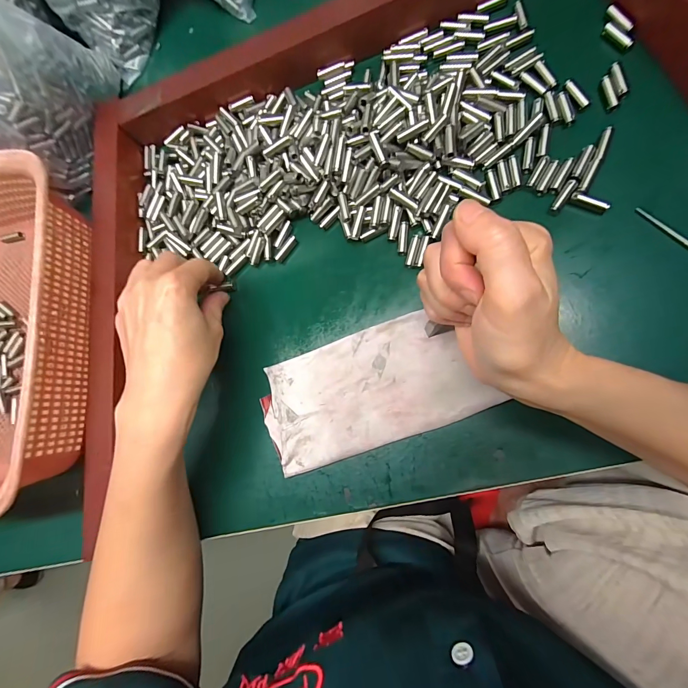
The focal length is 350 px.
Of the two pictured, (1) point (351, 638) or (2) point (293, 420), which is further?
(2) point (293, 420)

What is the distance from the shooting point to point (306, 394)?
0.28 meters

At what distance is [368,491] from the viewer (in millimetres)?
255

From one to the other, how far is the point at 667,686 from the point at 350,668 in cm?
14.4

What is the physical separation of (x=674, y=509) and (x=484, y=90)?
0.991 feet

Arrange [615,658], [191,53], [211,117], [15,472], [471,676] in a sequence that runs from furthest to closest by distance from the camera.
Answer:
1. [191,53]
2. [211,117]
3. [15,472]
4. [615,658]
5. [471,676]

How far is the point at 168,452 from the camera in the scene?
0.22m

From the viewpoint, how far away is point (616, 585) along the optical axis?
18.1 cm

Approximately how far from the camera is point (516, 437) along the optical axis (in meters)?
0.24

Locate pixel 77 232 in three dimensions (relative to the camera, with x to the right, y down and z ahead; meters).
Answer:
(-0.240, -0.101, 0.312)

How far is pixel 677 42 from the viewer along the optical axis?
23.0cm

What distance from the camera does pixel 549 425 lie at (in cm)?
22.9

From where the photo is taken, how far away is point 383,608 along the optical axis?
210mm

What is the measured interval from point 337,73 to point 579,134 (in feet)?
0.66

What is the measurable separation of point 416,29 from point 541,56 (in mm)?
103

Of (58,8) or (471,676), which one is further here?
(58,8)

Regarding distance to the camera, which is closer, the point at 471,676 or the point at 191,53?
the point at 471,676

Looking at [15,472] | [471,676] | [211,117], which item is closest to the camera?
[471,676]

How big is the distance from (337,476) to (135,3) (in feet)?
1.58

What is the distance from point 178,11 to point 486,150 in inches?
14.39

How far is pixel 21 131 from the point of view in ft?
0.96

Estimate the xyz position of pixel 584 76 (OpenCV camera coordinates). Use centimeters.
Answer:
(17.5, -19.5, 25.3)

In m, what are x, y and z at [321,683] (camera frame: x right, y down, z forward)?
(-0.011, 0.160, 0.163)
